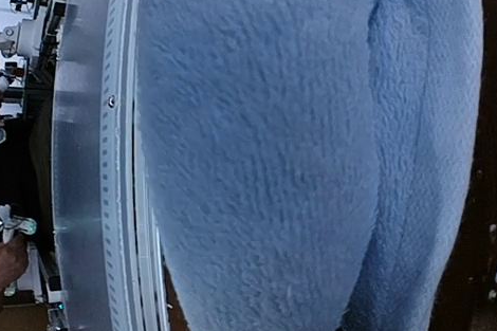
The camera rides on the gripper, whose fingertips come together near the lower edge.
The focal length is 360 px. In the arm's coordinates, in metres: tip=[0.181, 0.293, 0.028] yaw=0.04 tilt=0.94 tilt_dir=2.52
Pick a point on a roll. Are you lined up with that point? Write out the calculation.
Roll: at (259, 118)
Spot straight below the gripper: (326, 306)
Gap right in the image ≈ 0.028 m, after correcting for the viewing angle (in raw pixels, the point is left of the landing spot)
Gap up in the image ≈ 0.054 m
Image right, in the arm's axes = (cos(yaw), sin(yaw)) = (cos(0.04), sin(0.04)) = (0.999, 0.040)
Image up, in the arm's axes = (-sin(yaw), cos(yaw)) = (-0.040, 0.999)
Move = gap right * image right + gap up * image up = 0.028 * (0.999, 0.040) + 0.054 * (-0.040, 0.999) = (0.026, 0.055) m
New position = tip + move = (0.181, 0.293) + (0.026, 0.055) = (0.207, 0.348) m
Length of the move = sqrt(0.026^2 + 0.055^2) = 0.061 m
Lined up (within 0.02 m)? 0.061 >= 0.02, so no
